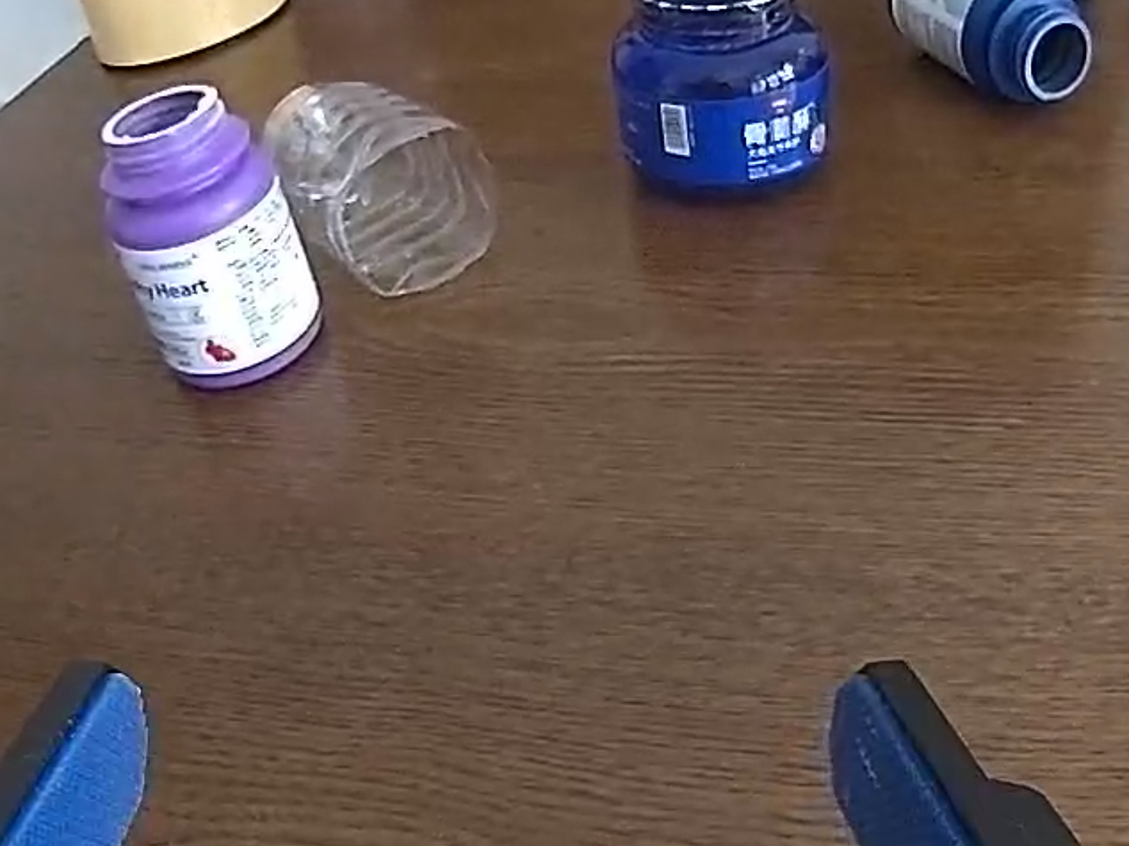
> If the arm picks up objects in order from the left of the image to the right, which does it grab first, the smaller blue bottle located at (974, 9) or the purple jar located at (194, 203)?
the purple jar
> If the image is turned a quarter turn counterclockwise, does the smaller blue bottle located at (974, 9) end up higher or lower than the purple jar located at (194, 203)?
higher
